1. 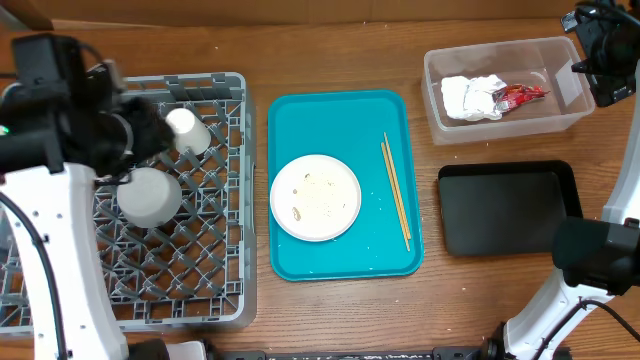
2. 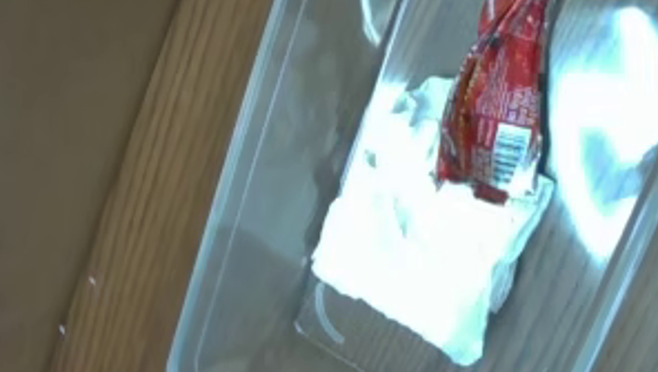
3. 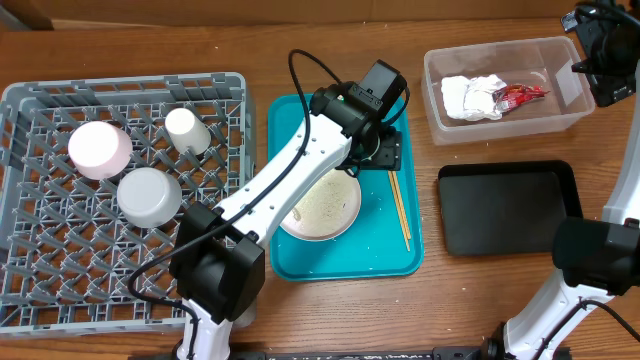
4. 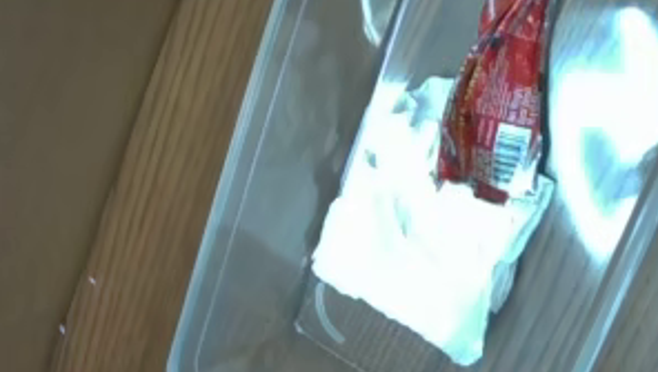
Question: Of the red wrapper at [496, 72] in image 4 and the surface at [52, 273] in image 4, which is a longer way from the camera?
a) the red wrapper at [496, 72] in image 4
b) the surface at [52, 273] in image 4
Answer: b

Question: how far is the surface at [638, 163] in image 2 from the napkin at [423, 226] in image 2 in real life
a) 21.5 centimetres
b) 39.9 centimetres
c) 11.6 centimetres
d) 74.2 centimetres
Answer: c

